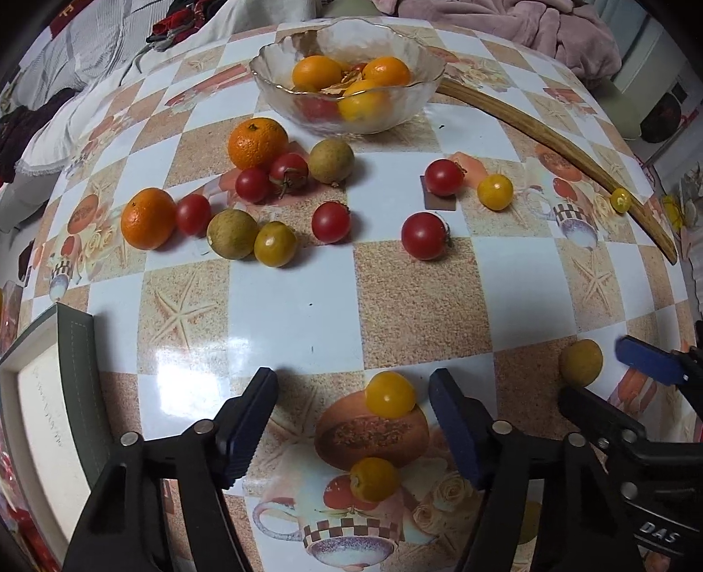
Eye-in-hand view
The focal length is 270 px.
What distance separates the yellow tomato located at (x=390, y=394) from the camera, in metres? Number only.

0.101

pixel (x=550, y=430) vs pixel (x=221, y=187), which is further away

pixel (x=221, y=187)

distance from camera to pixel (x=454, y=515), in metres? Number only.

0.096

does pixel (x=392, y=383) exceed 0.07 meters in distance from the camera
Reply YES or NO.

YES

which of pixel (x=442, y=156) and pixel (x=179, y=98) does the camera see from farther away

pixel (x=179, y=98)

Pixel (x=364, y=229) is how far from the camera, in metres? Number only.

0.142

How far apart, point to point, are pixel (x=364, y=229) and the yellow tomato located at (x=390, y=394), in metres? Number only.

0.083

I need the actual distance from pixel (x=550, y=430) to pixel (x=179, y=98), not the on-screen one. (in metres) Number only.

0.413

